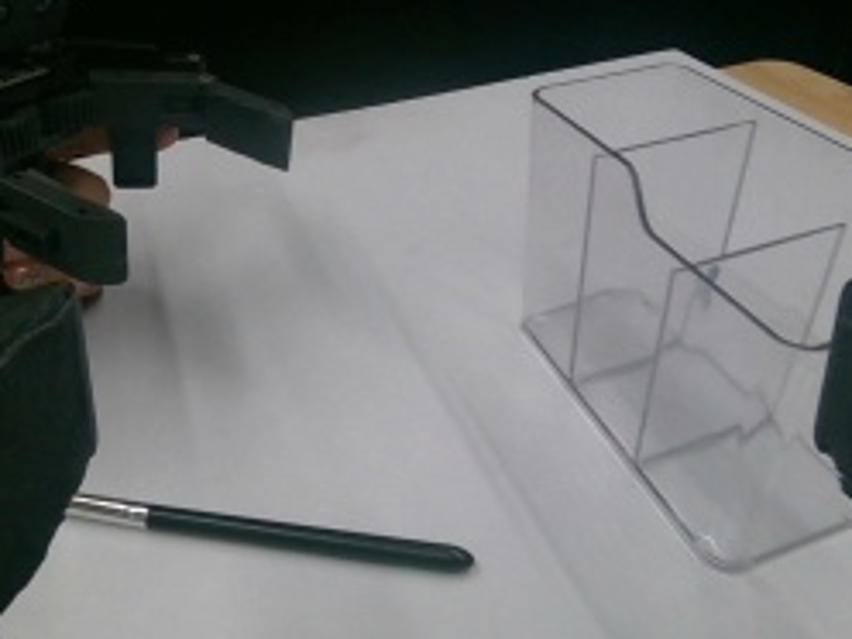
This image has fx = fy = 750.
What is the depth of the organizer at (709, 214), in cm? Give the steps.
Actual size: about 12.0 cm
Edge pixels: (620, 453), (799, 120)
Apparent size = sqrt((799 - 620)^2 + (453 - 120)^2) = 378 px
Depth = focal length * actual size / apparent size = 750 * 12.0 / 378 = 23.8 cm
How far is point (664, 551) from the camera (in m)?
0.22
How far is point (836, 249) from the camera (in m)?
0.21
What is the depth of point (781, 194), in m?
0.24
